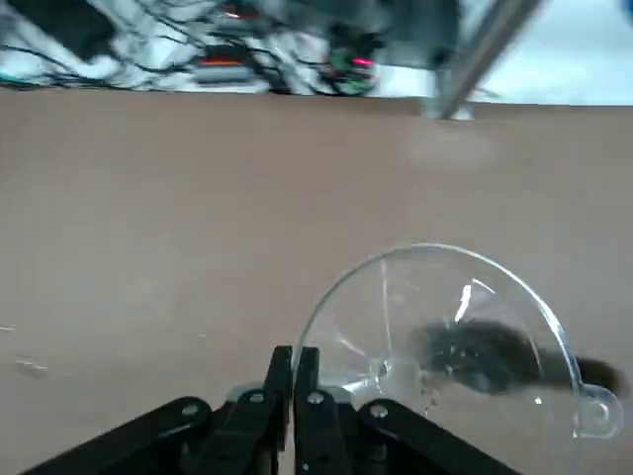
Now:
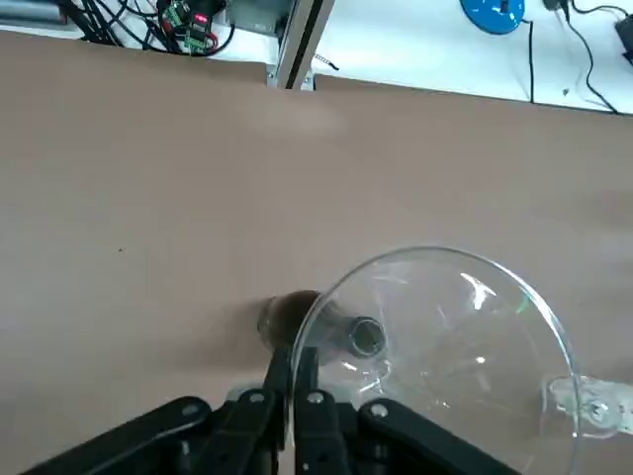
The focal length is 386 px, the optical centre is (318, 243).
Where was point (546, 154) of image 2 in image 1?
out of view
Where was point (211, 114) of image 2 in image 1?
[373, 148]
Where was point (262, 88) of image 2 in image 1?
[418, 121]
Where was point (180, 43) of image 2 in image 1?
[345, 85]
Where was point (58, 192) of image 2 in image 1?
[251, 224]
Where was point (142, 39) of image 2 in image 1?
[314, 85]
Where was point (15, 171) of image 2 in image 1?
[218, 208]
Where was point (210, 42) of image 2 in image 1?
[371, 82]
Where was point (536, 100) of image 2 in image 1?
out of view
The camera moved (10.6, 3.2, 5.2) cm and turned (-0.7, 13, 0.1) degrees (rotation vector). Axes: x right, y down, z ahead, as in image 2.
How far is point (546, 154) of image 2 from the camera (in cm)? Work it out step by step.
In image 1: out of view, so can't triangulate
Depth: about 71.1 cm
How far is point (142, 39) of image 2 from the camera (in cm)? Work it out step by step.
In image 1: (314, 85)
Lens distortion: small
Without the rotation = (314, 85) rotated by (0.7, -13, -0.1) degrees = (224, 75)
Parallax in x = 224 - 142 = 82 px
Pixels from centre = 224 - 318 = -94 px
Depth = (focal length * move right - pixels from centre * move ahead) / parallax = (386 * 10.6 - (-94) * 5.2) / 82 = (4091.6 - (-488.8)) / 82 = 4580.4 / 82 = 55.9 cm
